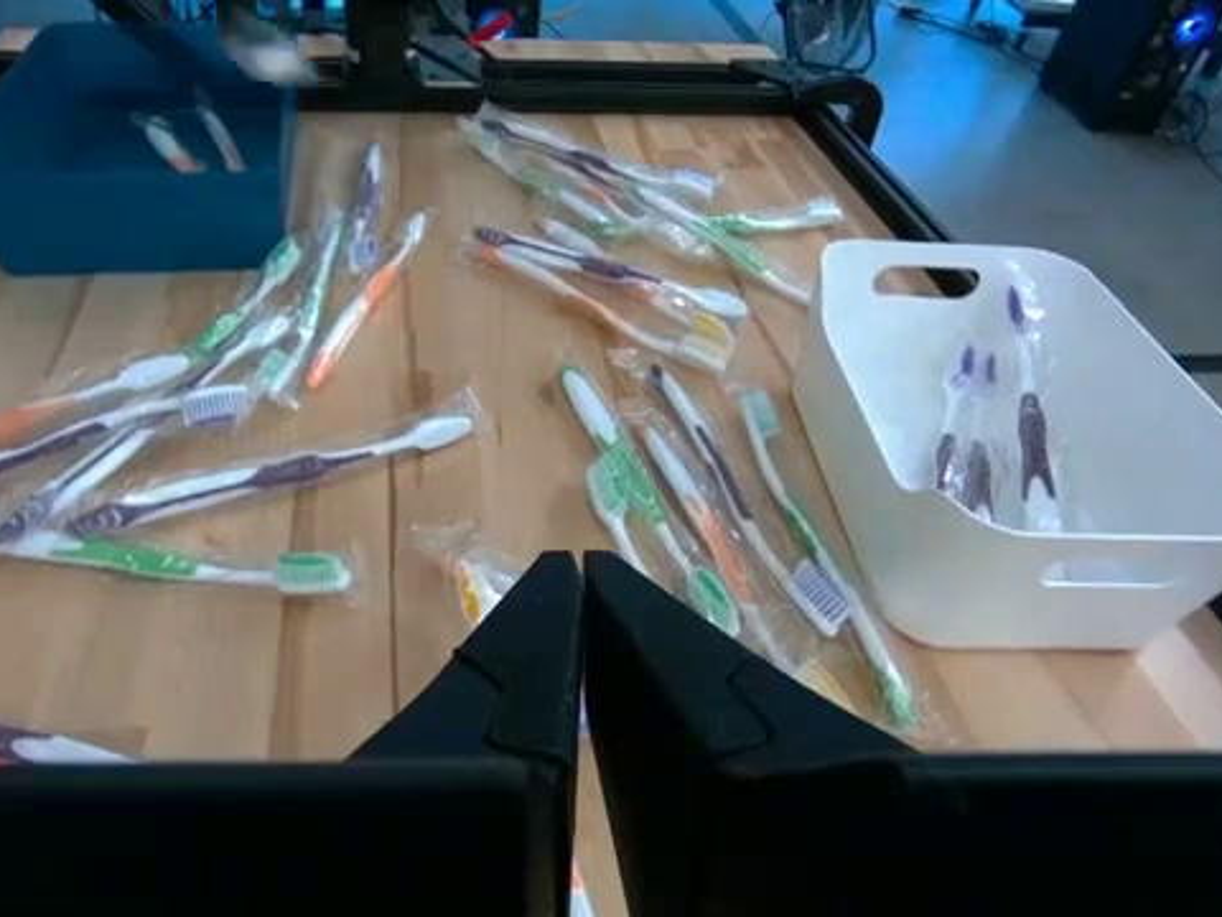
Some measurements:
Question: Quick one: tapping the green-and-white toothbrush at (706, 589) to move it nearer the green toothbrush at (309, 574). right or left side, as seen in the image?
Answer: right

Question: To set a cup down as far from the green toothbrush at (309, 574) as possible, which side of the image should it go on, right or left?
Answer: right

